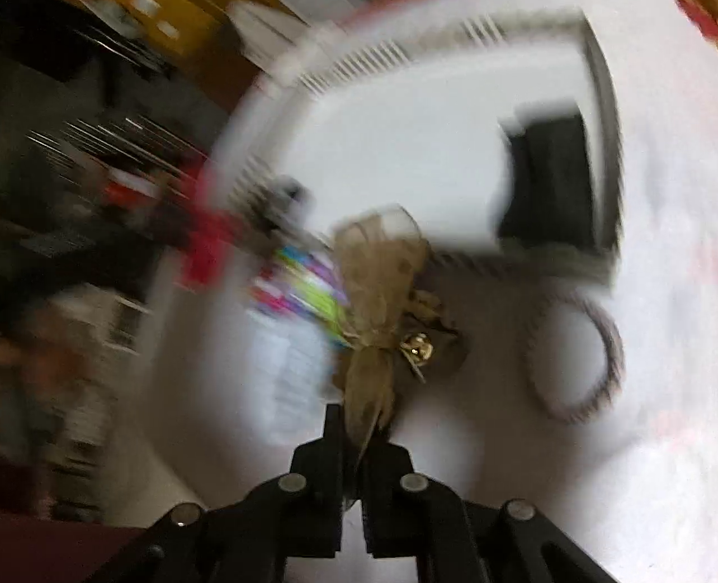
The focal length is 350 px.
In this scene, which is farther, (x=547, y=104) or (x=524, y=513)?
(x=547, y=104)

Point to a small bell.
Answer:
[418, 349]

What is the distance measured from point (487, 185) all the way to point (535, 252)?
8.2cm

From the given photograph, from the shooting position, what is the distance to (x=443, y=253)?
173 millimetres

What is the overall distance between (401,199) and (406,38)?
0.589 ft

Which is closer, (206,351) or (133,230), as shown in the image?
(133,230)

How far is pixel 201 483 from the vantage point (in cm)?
26.0

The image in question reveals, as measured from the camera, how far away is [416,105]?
268mm

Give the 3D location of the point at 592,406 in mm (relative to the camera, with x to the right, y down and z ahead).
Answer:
(105, 48, 120)

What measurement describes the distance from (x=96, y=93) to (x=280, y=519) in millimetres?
4610

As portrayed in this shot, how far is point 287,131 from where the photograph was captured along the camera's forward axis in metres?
0.362

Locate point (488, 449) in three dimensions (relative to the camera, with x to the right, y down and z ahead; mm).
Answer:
(63, 74, 143)

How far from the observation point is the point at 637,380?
11.2 cm

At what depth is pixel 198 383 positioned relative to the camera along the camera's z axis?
316 millimetres

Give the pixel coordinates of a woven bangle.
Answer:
[578,359]

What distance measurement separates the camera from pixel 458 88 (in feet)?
0.805

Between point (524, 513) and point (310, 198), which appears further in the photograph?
point (310, 198)

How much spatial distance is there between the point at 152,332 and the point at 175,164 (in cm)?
222.2

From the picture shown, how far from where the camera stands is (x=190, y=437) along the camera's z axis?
0.294 m
